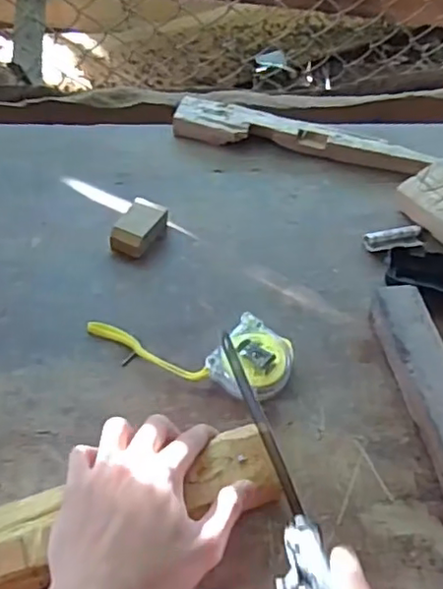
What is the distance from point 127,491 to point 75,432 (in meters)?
0.135

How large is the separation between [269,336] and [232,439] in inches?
4.38

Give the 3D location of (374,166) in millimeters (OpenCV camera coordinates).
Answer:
(190, -159, 747)

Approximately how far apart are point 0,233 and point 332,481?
0.415 metres

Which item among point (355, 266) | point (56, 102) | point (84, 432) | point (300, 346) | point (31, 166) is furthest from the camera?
point (56, 102)

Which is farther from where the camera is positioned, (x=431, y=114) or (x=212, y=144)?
(x=431, y=114)

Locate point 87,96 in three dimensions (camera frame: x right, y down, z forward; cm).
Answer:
(-21.6, -31.8, 96.6)

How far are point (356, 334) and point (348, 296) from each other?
0.154 ft

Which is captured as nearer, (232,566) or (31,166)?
(232,566)

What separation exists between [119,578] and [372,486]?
22.4 cm

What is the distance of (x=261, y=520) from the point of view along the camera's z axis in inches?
18.59

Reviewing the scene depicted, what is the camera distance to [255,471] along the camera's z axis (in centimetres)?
45.4

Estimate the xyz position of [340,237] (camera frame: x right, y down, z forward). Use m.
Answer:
(0.132, -0.064, 0.673)

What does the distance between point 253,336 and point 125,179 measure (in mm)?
286

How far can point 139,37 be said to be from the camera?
2.006m

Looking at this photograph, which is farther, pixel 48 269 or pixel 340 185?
pixel 340 185

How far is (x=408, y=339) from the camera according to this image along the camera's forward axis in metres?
0.542

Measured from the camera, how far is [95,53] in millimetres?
1987

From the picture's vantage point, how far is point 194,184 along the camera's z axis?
2.361 feet

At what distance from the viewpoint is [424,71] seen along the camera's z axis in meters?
1.099

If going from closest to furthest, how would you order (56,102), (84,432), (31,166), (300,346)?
(84,432)
(300,346)
(31,166)
(56,102)

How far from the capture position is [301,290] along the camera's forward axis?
624 mm

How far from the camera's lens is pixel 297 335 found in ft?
1.934
